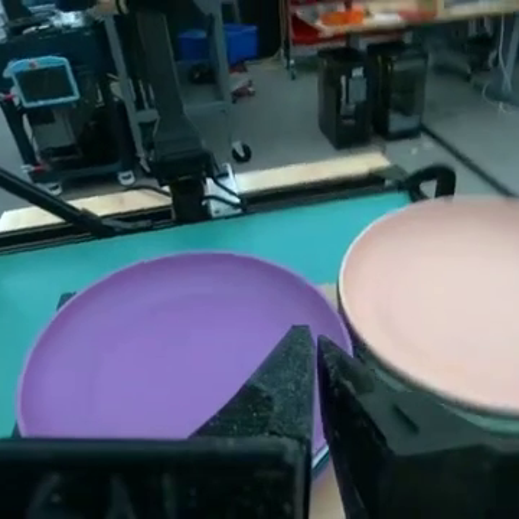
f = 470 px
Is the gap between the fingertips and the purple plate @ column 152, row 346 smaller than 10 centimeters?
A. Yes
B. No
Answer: B
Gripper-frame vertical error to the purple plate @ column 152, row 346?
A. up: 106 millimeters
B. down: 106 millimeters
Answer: B
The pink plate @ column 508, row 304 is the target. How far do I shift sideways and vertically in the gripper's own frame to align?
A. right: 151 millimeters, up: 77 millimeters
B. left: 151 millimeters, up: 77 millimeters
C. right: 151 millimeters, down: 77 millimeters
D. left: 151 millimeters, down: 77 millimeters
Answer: C
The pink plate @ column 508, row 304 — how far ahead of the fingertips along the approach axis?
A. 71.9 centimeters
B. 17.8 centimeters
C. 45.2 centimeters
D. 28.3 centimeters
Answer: B
